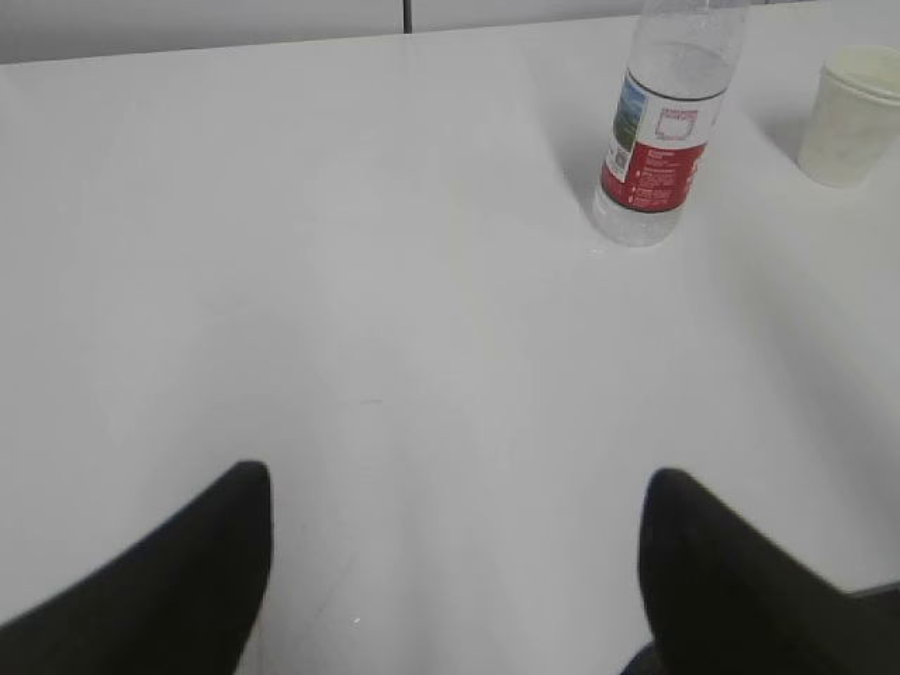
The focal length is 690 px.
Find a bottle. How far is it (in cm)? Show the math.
Position in the image: (663, 134)
Edge pixels: (617, 104), (712, 129)
Span in the image = √((712 - 617)² + (129 - 104)²) = 98 px
True span ≈ 6.2 cm
Distance = focal length × true span / span in the image = 690 × 6.2 / 98 = 43.7 cm
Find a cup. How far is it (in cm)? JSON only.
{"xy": [851, 116], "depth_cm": 48.9}
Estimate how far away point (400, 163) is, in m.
0.564
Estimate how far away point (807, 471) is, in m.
0.374
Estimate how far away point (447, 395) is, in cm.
40.6
